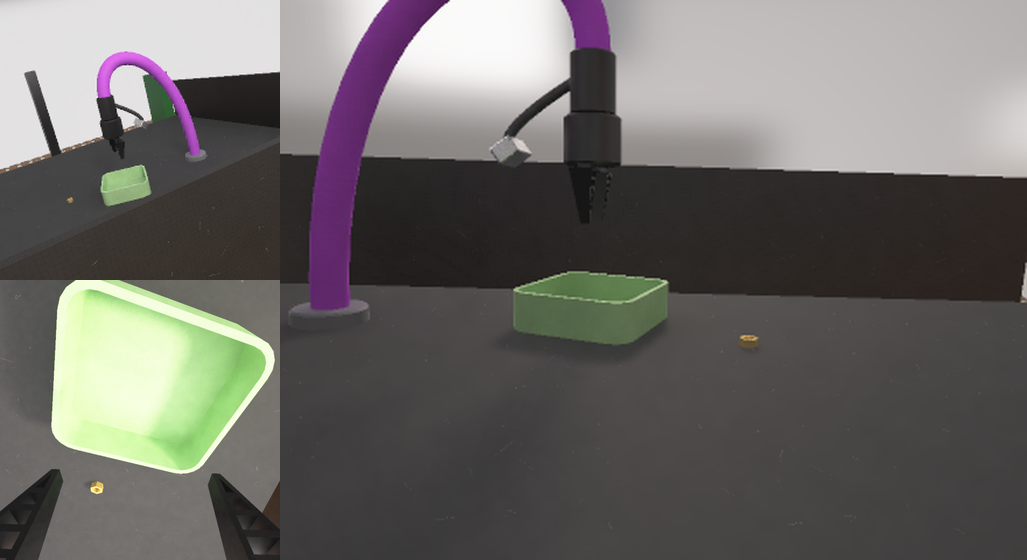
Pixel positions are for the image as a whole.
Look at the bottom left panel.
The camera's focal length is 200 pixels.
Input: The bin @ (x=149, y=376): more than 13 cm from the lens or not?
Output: yes
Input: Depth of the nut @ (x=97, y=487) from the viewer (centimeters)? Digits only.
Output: 34
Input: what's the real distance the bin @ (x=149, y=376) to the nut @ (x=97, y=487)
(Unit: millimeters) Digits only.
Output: 217
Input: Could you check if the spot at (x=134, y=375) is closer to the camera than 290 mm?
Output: yes
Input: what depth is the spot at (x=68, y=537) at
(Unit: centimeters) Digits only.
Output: 49
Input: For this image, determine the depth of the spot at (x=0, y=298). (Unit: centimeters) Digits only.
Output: 19
